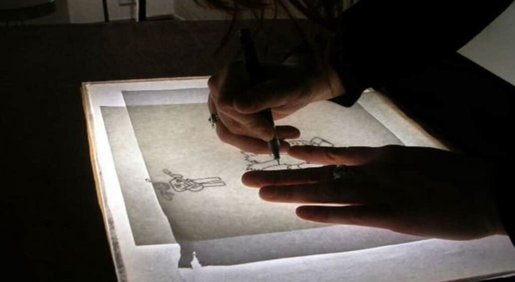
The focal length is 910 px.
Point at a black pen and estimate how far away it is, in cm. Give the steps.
Location: (257, 80)
Edge pixels: (242, 28), (278, 163)
Size in the image = sqrt((278 - 242)^2 + (163 - 28)^2) = 140 px
True size ≈ 11.5 cm
Depth = focal length * true size / size in the image = 910 * 11.5 / 140 = 74.8 cm
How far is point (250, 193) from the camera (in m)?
0.687
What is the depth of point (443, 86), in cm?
85.7
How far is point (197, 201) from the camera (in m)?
0.674
